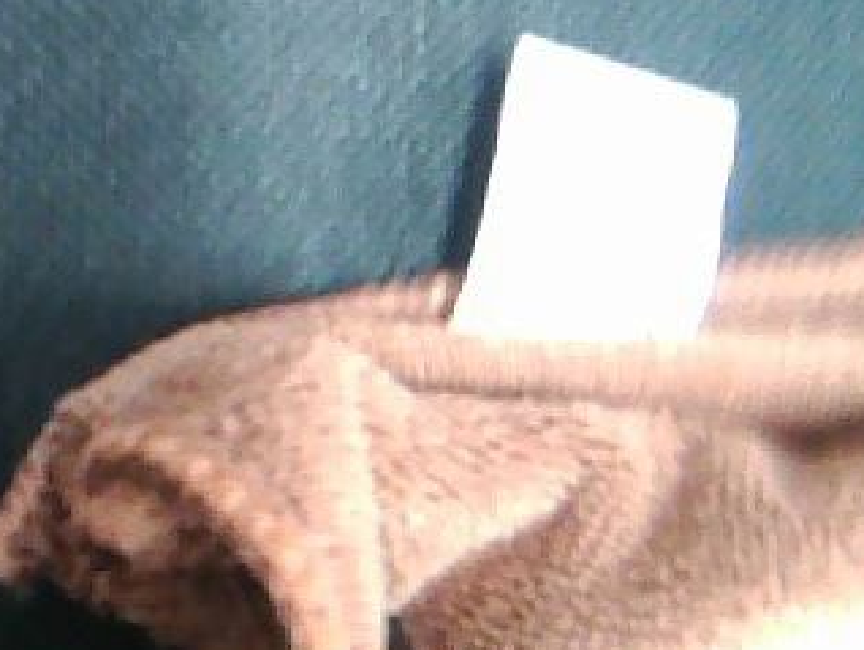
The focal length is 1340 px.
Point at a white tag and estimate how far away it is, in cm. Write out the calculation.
Pixel: (593, 191)
Edge pixels: (575, 337), (635, 67)
Size in pixels = √((635 - 575)² + (337 - 67)²) = 277 px
True size ≈ 2.7 cm
Depth = focal length × true size / size in pixels = 1340 × 2.7 / 277 = 13.1 cm
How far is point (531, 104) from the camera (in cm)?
12.6
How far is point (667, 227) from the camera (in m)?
0.130
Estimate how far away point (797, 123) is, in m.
0.136
